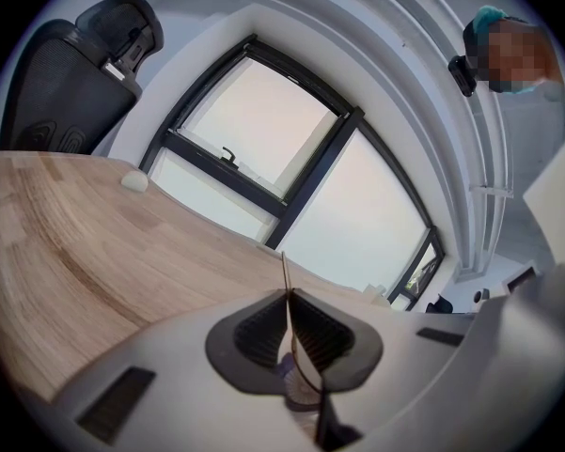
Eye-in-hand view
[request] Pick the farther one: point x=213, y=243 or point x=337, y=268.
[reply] point x=337, y=268
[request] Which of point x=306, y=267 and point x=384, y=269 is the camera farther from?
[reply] point x=384, y=269
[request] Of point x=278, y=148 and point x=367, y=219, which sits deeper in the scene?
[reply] point x=367, y=219
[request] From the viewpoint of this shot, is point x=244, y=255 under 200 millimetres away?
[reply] no
